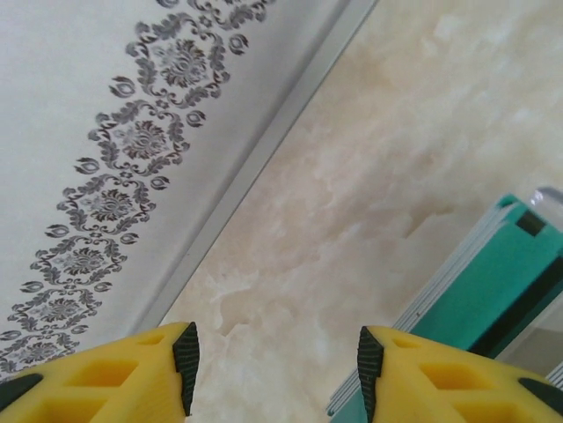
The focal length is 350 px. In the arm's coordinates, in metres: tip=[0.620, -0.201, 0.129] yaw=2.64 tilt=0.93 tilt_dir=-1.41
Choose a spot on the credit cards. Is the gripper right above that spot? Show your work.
Credit cards: pixel (493, 291)
Spot straight below the gripper: (416, 320)
Offset right in the picture ~ 0.045 m
Offset up in the picture ~ 0.013 m
Picture right, in the arm's axes = (cos(yaw), sin(yaw)) = (cos(2.64), sin(2.64)) = (-0.877, 0.481)
Picture up, in the arm's axes = (-sin(yaw), cos(yaw)) = (-0.481, -0.877)
Move = offset right * picture right + offset up * picture up = 0.045 * (-0.877, 0.481) + 0.013 * (-0.481, -0.877) = (-0.046, 0.010) m
New position = tip + move = (0.620, -0.201) + (-0.046, 0.010) = (0.574, -0.191) m
Length of the move = sqrt((-0.046)**2 + 0.010**2) = 0.047 m
Lined up (within 0.02 m)? 0.047 >= 0.02, so no
